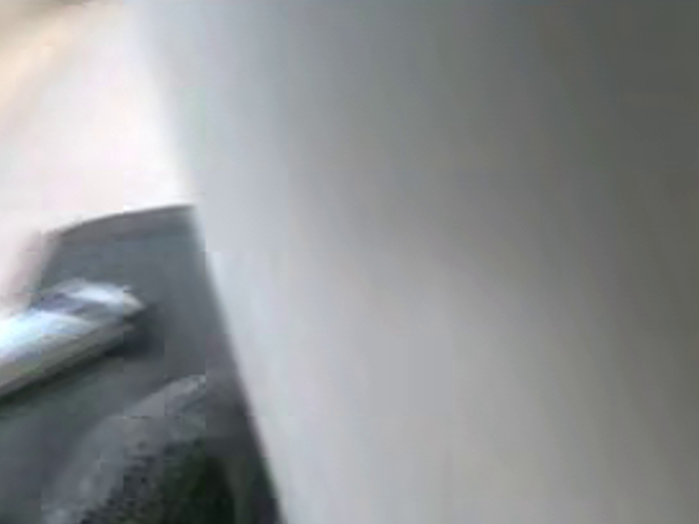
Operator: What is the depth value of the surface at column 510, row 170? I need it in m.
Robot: Approx. 0.044 metres
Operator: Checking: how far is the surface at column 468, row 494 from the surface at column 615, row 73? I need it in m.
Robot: Approx. 0.023 metres
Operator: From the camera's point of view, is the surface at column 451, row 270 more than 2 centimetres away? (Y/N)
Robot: Y
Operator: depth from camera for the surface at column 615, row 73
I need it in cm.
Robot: Approx. 4.0 centimetres
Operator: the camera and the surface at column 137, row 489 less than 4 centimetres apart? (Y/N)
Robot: N
